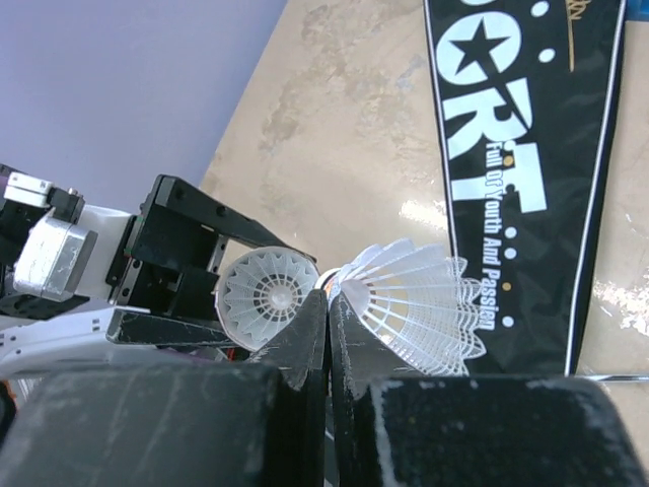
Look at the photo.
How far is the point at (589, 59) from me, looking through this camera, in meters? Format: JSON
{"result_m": 0.442}

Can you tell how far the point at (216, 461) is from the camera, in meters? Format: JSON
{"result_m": 0.029}

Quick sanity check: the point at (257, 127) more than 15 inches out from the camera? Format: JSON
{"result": true}

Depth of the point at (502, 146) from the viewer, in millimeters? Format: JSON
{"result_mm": 472}

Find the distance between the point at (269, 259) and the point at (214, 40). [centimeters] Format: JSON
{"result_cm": 64.9}

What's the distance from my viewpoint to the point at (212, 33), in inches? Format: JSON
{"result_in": 28.8}

